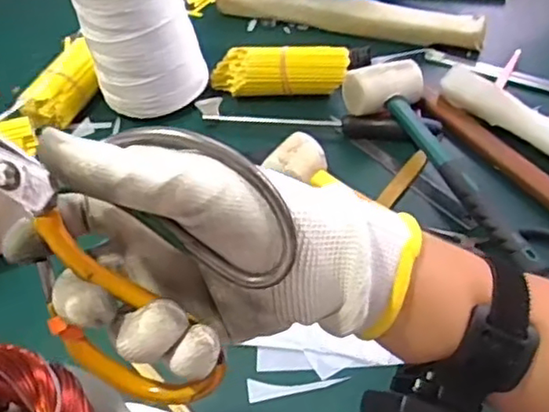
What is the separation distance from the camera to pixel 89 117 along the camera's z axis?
0.742m

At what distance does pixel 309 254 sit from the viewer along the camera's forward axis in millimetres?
247

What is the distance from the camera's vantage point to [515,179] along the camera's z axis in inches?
23.94

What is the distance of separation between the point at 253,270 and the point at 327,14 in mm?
602

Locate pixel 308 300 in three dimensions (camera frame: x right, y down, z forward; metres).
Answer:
(0.015, 0.040, 0.259)

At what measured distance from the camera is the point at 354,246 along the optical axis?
0.804 feet

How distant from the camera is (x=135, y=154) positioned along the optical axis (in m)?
0.231

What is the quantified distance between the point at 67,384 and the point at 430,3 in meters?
0.715

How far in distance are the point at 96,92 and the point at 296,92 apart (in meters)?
0.224

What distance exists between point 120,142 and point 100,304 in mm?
64

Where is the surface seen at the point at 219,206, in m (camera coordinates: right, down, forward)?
(-0.019, 0.001, 0.230)

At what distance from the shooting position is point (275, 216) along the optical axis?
0.235 meters

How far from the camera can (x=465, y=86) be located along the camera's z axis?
645 millimetres

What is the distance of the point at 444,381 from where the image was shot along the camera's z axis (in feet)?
0.917

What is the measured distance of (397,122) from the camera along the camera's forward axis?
2.147ft

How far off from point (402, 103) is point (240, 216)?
451 mm

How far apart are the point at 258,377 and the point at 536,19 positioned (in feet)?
1.867

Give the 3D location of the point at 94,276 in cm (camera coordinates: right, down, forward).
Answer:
(-7.3, 3.0, 26.4)
